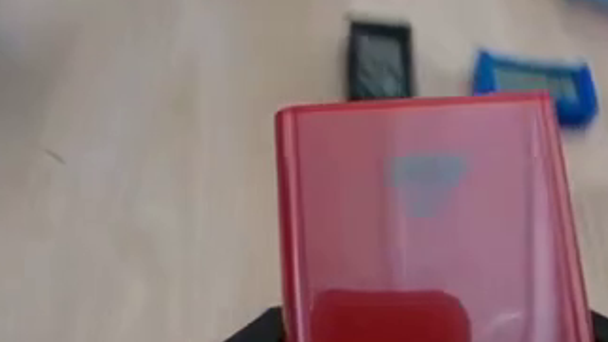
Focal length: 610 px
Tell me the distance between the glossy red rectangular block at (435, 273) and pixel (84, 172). 8.8 inches
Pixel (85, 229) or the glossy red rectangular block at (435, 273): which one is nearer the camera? the glossy red rectangular block at (435, 273)
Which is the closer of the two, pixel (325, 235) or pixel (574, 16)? pixel (325, 235)
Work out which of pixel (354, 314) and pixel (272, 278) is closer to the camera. pixel (354, 314)
